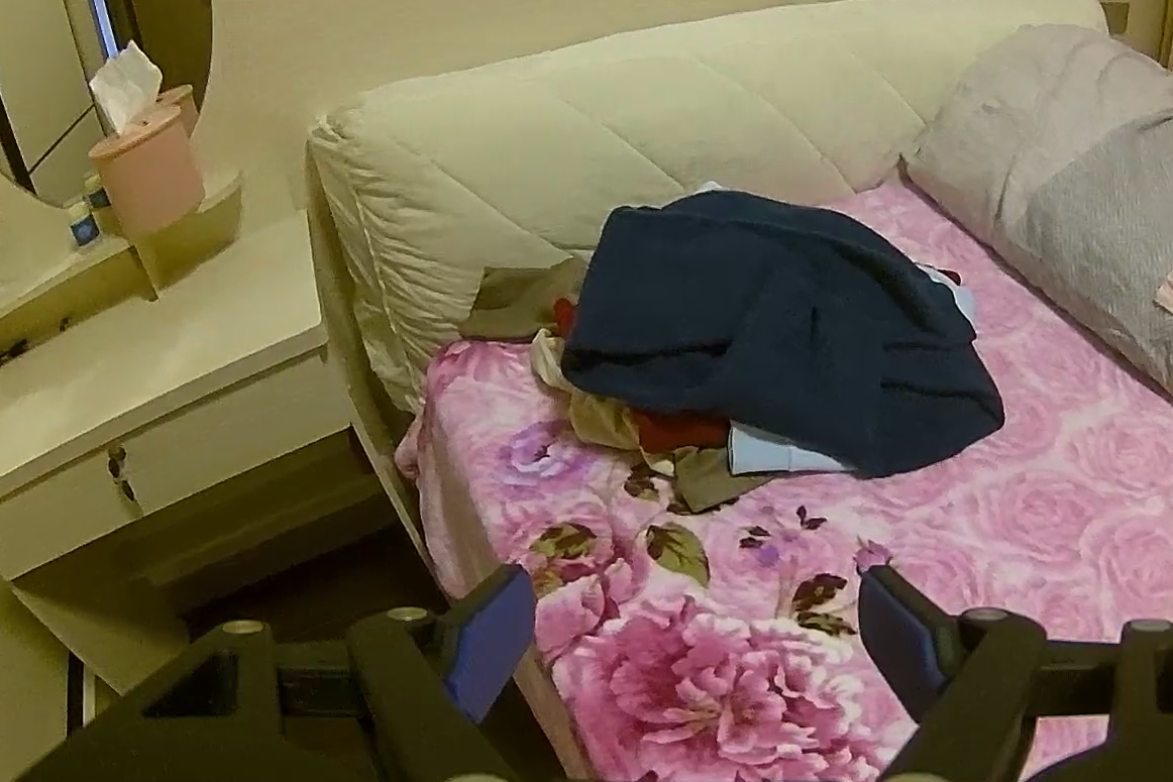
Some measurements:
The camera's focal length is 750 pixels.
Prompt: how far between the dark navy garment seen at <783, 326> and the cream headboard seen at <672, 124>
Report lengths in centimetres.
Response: 39.5 cm

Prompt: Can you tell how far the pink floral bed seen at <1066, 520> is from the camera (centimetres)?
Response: 64.8 cm

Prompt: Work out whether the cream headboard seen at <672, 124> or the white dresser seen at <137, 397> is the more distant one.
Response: The cream headboard

